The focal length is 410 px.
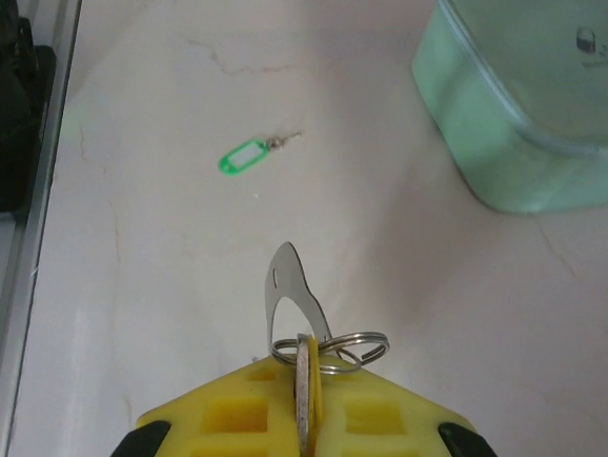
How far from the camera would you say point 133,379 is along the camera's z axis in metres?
0.26

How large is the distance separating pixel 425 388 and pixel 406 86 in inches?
12.12

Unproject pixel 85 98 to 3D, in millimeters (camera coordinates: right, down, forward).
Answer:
(-205, -122, 383)

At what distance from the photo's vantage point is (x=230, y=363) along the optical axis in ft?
0.91

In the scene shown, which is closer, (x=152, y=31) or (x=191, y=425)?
(x=191, y=425)

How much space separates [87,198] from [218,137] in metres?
0.12

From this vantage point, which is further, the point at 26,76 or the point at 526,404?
the point at 26,76

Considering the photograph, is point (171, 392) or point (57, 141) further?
point (57, 141)

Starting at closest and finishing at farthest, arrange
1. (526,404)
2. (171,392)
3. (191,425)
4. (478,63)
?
(191,425) → (171,392) → (526,404) → (478,63)

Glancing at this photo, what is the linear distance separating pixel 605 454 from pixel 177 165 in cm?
37.9

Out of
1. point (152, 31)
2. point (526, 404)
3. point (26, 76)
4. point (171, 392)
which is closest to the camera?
point (171, 392)

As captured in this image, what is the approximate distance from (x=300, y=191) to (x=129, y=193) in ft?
0.46

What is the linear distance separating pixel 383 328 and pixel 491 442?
99mm

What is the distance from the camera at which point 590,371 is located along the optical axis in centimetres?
30.3

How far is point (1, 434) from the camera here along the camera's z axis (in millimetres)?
241

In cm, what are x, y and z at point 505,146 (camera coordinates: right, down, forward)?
(15.8, -6.4, 32.5)

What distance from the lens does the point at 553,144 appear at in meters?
0.30

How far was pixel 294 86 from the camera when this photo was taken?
42.4 centimetres

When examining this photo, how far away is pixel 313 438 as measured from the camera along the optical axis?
0.204ft

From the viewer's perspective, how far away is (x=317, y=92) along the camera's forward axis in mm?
423

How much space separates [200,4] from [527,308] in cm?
46.4

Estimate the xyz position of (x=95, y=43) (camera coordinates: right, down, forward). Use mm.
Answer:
(-217, -192, 423)

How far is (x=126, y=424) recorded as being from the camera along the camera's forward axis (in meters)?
0.25
